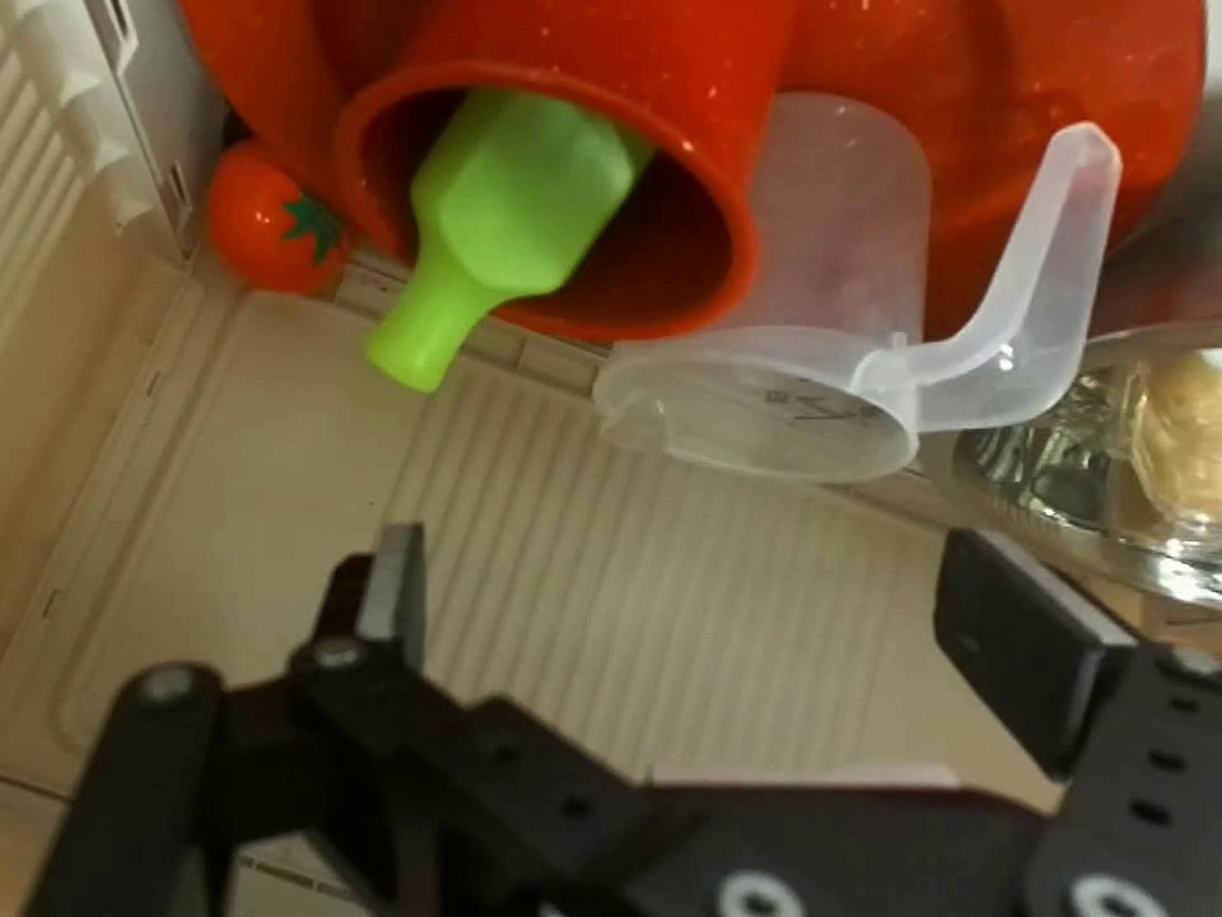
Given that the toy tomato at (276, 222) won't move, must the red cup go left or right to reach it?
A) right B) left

B) left

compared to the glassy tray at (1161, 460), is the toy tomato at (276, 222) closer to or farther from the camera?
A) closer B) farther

B) farther

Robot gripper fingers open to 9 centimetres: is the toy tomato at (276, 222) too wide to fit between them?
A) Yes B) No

B) No

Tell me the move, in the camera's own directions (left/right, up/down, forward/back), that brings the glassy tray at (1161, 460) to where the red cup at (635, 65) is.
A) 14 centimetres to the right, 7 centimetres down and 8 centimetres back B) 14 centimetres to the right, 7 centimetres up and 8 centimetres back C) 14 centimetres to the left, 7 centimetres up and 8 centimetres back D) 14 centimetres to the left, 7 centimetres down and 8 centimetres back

C) 14 centimetres to the left, 7 centimetres up and 8 centimetres back

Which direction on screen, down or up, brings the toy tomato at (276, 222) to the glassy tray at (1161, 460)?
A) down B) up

A) down

